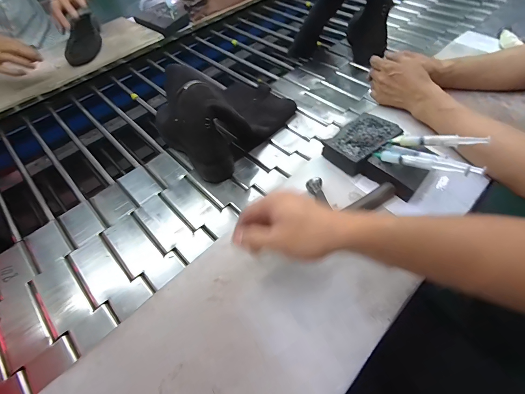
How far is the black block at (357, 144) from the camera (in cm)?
51.9
